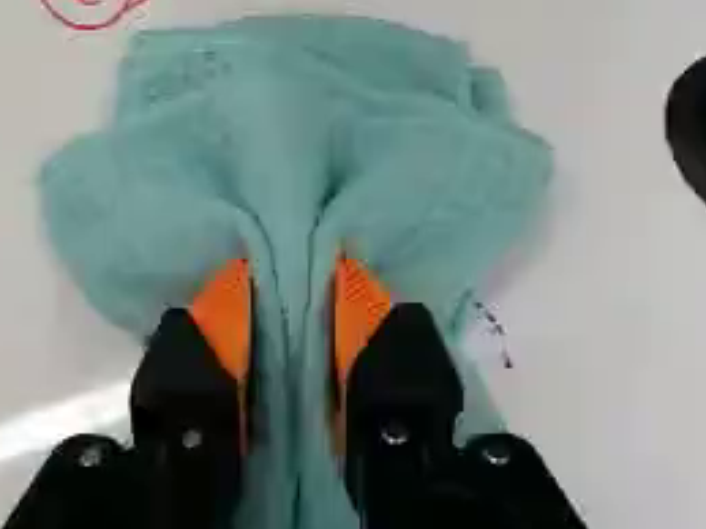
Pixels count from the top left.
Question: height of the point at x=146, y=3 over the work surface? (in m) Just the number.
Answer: 0.00

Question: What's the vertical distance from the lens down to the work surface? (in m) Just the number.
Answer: 0.21

